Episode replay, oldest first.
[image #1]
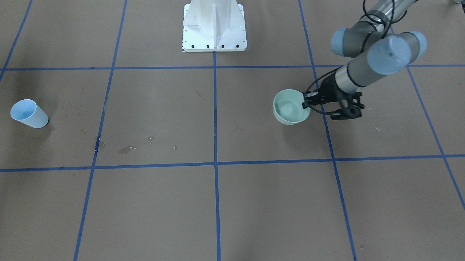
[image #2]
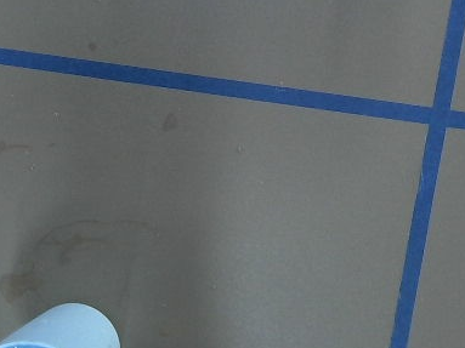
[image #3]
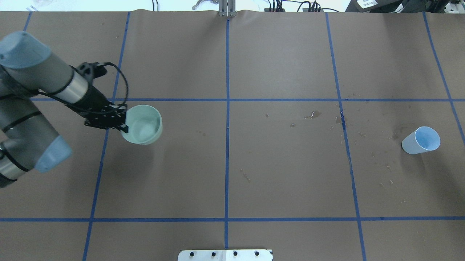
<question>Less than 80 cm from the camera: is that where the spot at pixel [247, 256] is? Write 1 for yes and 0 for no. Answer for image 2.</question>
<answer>1</answer>
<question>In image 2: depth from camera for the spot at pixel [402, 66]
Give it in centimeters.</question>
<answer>The camera is 32.9 cm from the spot at pixel [402, 66].</answer>
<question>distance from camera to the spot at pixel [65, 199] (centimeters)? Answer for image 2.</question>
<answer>Roughly 34.0 cm.</answer>
